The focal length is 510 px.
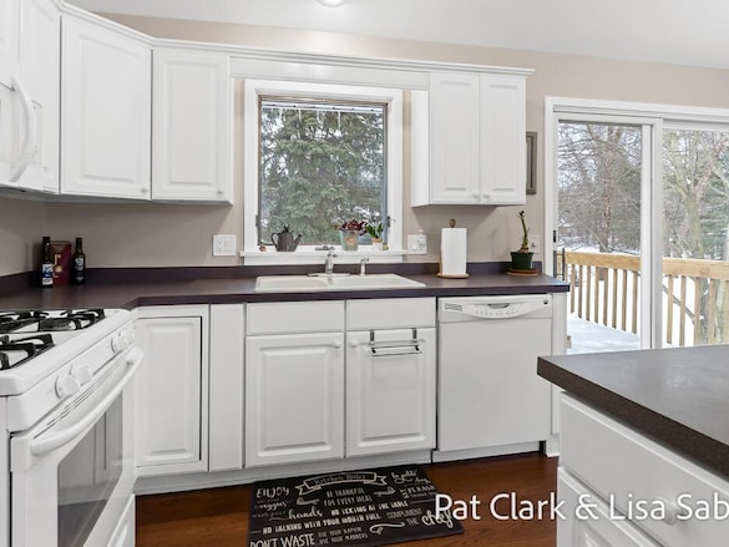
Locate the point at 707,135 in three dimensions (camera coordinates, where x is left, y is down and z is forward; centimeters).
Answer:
(-250, -101, 365)

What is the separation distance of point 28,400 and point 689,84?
163 inches

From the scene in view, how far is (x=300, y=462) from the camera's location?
7.82ft

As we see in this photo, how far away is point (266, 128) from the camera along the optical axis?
9.80ft

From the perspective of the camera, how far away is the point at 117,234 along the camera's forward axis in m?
2.74

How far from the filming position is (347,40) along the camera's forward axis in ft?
9.77

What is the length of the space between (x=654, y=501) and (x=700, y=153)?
372 centimetres

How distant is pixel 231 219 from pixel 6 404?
78.1 inches

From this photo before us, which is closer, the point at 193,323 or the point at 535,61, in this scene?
the point at 193,323

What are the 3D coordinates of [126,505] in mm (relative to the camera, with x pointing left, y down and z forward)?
(768, 748, 1649)

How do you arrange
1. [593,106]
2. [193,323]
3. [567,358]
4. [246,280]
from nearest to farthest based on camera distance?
[567,358] → [193,323] → [246,280] → [593,106]

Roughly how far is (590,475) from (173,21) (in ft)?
9.55

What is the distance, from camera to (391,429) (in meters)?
2.42

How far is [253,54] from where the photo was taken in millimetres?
2587

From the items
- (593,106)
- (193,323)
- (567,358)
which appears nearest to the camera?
(567,358)

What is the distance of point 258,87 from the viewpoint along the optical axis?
289cm

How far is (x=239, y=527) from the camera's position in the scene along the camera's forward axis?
2.03 metres

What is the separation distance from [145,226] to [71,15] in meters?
1.04

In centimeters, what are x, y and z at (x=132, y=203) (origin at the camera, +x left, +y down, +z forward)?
(124, -37, 274)

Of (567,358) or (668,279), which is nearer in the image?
(567,358)

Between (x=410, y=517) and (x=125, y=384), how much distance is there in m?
1.24

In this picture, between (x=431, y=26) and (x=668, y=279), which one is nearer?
(x=431, y=26)

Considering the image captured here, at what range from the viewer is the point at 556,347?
2.59 metres
